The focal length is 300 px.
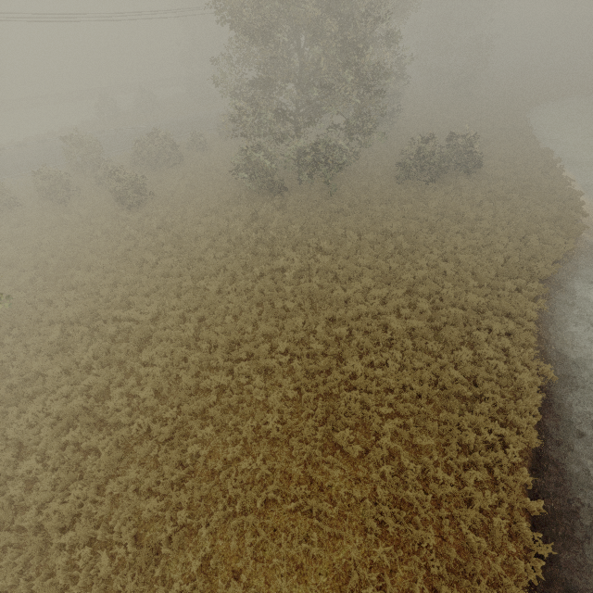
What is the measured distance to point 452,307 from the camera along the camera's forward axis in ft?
47.8

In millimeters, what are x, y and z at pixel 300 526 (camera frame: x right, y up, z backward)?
(122, -6716, -8648)

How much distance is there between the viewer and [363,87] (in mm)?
17984

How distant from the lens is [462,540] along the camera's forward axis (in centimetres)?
832

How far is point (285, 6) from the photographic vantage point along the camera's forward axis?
53.3 feet

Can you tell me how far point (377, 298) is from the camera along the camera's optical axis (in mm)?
15203

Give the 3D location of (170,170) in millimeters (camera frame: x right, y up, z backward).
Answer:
(-11757, 11757, -27562)

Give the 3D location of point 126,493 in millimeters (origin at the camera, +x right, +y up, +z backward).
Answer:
(-5273, -6106, -9195)

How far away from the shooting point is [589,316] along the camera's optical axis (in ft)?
46.6

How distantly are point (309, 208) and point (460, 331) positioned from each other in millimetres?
13267

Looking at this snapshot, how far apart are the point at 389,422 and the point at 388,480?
1.81 meters

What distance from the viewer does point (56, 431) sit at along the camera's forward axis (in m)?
10.4

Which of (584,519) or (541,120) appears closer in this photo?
(584,519)

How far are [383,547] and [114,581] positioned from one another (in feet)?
23.6

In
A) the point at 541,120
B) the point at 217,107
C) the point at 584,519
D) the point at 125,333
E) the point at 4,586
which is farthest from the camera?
the point at 217,107

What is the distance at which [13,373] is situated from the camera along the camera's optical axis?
1218 centimetres

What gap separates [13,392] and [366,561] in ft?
44.7

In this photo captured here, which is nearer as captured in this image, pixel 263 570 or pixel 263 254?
pixel 263 570

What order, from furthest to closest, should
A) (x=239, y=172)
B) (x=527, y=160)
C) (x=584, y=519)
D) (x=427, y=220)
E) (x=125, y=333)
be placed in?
1. (x=527, y=160)
2. (x=239, y=172)
3. (x=427, y=220)
4. (x=125, y=333)
5. (x=584, y=519)

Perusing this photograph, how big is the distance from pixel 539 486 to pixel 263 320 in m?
11.6

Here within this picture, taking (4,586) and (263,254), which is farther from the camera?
(263,254)
